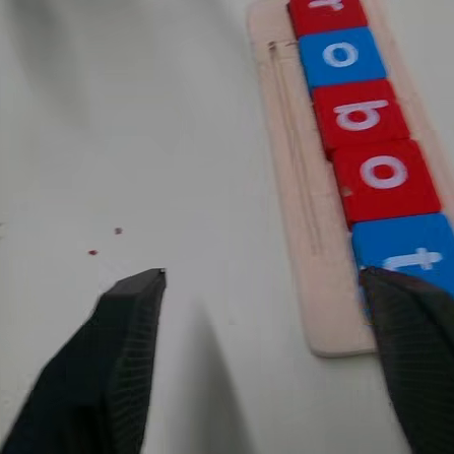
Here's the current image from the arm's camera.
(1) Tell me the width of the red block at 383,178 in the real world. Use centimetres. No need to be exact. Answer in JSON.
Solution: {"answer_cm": 3}
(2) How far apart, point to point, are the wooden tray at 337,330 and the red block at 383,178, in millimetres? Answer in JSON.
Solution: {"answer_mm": 59}
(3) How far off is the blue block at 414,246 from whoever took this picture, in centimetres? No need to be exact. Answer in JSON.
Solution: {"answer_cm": 13}
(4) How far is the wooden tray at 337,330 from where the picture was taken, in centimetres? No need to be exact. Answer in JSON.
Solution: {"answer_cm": 14}
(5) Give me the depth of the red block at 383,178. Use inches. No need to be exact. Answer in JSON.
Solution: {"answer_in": 6}
